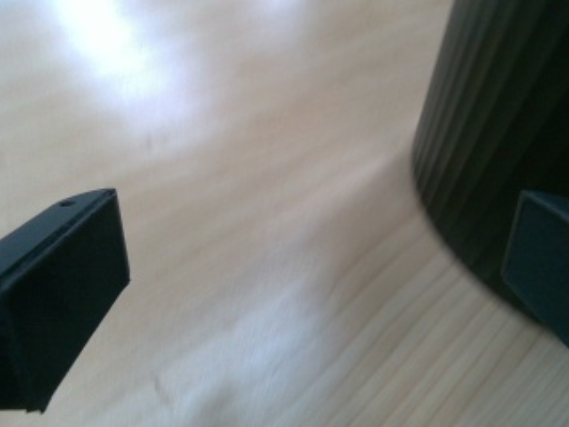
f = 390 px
### depth of the spot at x=189, y=239
19.1 centimetres

### Which one is closer to the lens, the spot at x=111, y=63 or the spot at x=477, y=185, in this image?
the spot at x=477, y=185

### The spot at x=324, y=100 is how far from the camera?
25.2 centimetres

